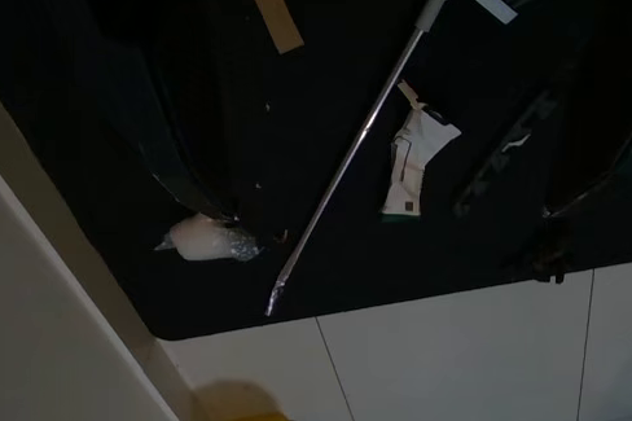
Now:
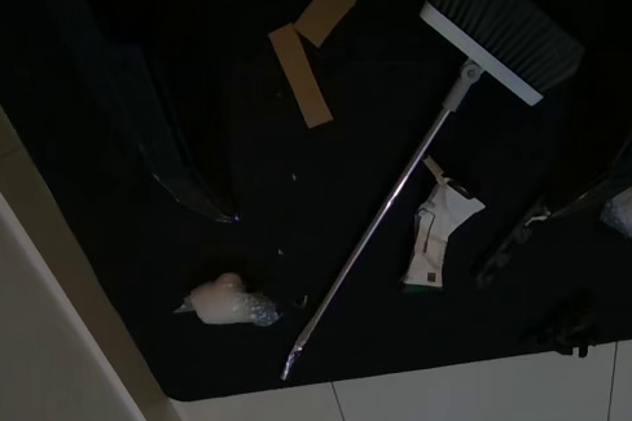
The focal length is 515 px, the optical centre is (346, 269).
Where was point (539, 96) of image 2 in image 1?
[513, 13]
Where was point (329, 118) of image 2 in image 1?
[300, 43]
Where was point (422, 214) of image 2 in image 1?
[399, 142]
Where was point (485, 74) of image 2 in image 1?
out of view
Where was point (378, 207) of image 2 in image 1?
[354, 136]
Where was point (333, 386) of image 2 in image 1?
[317, 321]
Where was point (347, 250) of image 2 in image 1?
[325, 182]
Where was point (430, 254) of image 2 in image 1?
[407, 183]
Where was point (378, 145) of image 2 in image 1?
[352, 70]
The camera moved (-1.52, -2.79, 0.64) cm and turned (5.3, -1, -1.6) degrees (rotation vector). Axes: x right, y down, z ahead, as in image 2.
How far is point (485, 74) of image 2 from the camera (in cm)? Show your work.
Same point in image 1: out of view, so can't triangulate
Depth by eye ≈ 56.7 cm
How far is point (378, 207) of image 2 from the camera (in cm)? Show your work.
Same point in image 1: (354, 136)
Lens distortion: small
Without the rotation = (354, 136) rotated by (-5.3, 1, 1.6) degrees = (366, 186)
Parallax in y = 186 − 207 = -21 px
Pixels from centre = 186 − 269 = -83 px
Depth = (focal length × move down − pixels from centre × move ahead) ÷ parallax = (515 × (-2.79) − (-83) × 0.64) ÷ (-21) = (-1436.85 − (-53.12)) ÷ (-21) = -1383.73 ÷ (-21) = 65.9 cm
